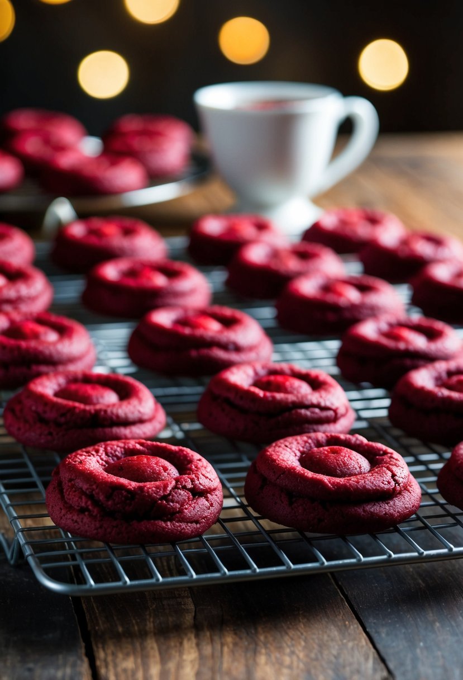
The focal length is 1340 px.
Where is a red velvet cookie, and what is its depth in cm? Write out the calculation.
Location: (135, 492)
Opposite edges: (47, 492), (222, 494)
Size in pixels = sqrt((222 - 47)^2 + (494 - 492)^2) = 175 px
Physical size: about 6.7 cm
Depth = focal length * physical size / size in pixels = 1340 * 6.7 / 175 = 51.3 cm
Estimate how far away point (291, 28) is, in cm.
101.4
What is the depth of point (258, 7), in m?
0.999
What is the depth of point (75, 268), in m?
0.719
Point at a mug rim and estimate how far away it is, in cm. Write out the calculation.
Location: (263, 87)
Opposite edges: (192, 97), (340, 95)
Size in pixels = sqrt((340 - 192)^2 + (97 - 95)^2) = 148 px
Physical size: about 9.0 cm
Depth = focal length * physical size / size in pixels = 1340 * 9.0 / 148 = 81.5 cm
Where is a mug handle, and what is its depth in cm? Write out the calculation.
Location: (355, 142)
Opposite edges: (320, 193), (370, 102)
Size in pixels = sqrt((370 - 320)^2 + (193 - 102)^2) = 104 px
Physical size: about 6.4 cm
Depth = focal length * physical size / size in pixels = 1340 * 6.4 / 104 = 82.5 cm
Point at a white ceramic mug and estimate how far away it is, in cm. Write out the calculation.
Location: (282, 143)
Opposite edges: (204, 131), (367, 154)
Size in pixels = sqrt((367 - 204)^2 + (154 - 131)^2) = 165 px
Physical size: about 9.7 cm
Depth = focal length * physical size / size in pixels = 1340 * 9.7 / 165 = 78.8 cm
